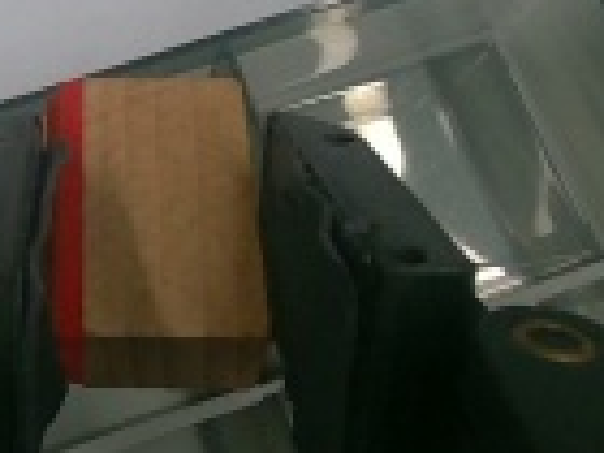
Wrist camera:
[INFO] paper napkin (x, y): Can't see any paper napkin.
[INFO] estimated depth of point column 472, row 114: 18.7 centimeters.
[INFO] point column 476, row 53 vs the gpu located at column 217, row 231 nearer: Not in this picture.
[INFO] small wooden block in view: Yep.
